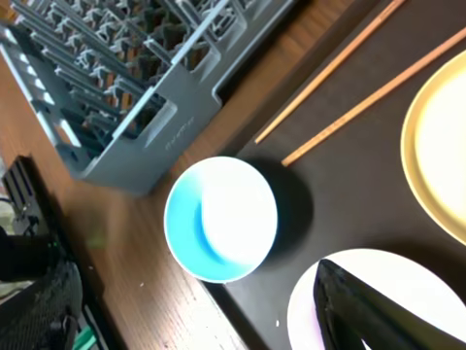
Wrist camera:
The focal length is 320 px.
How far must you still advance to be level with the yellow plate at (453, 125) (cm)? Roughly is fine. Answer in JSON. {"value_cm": 18}
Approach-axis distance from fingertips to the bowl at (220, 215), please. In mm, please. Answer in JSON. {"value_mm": 225}
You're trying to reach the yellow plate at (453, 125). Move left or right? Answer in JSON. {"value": "right"}
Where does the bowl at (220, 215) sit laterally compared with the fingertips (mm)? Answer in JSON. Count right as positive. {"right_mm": 31}
